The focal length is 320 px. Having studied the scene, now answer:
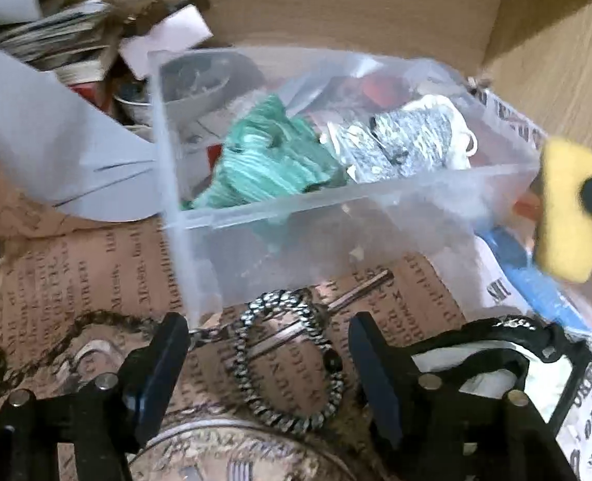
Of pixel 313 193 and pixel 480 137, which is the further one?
pixel 480 137

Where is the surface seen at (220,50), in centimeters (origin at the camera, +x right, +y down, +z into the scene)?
(-5.0, -13.1, 18.8)

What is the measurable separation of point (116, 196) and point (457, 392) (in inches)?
8.30

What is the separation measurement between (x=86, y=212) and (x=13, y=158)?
64 millimetres

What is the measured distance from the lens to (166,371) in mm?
84

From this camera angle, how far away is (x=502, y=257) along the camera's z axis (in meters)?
0.208

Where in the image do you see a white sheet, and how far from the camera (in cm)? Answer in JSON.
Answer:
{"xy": [25, 120], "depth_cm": 13.5}

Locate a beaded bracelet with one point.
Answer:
[290, 363]

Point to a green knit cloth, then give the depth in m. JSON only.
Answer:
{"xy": [269, 157], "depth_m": 0.147}

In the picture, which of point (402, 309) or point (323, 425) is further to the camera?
point (402, 309)

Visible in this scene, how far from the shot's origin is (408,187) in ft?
0.407

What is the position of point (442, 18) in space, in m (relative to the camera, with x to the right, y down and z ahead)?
(0.208, -0.298, 0.324)

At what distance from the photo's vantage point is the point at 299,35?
0.998ft

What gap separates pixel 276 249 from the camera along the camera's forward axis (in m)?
0.123

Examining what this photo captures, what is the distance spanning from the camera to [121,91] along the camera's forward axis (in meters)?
0.213

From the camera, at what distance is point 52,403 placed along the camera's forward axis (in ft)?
0.192

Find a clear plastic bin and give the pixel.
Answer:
(186, 224)

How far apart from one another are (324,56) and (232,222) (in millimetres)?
194

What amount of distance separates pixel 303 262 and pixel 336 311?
40 mm

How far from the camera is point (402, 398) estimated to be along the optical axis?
72 millimetres

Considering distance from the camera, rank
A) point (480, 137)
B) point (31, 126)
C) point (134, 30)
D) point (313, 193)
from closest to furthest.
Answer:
point (313, 193)
point (31, 126)
point (134, 30)
point (480, 137)
